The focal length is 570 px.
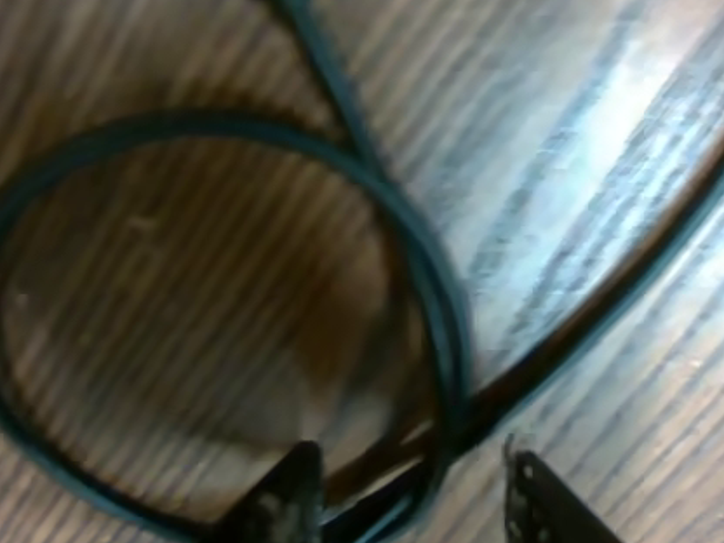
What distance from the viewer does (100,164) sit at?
0.080 m

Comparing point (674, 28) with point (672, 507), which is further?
point (672, 507)

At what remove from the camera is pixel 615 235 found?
8.8 centimetres

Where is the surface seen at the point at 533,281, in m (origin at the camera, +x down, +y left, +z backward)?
(0.002, -0.029, -0.091)

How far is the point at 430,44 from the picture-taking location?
74 millimetres

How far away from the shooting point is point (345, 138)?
7.9 centimetres

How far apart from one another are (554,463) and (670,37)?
0.081m

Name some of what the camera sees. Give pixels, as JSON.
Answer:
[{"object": "cables", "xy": [448, 336]}]

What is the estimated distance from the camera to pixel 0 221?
83 mm

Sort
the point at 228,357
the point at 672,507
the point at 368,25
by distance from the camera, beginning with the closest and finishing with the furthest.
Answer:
1. the point at 368,25
2. the point at 228,357
3. the point at 672,507

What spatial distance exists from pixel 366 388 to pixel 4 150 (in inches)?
2.49

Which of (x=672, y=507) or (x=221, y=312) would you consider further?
(x=672, y=507)

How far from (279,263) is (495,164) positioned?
3.6cm

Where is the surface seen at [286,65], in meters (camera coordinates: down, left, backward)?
(-0.027, 0.010, -0.075)

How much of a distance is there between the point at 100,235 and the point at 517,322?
66mm

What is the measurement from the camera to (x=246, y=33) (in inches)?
2.88

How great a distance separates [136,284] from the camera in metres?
0.089

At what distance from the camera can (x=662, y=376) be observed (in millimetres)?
102
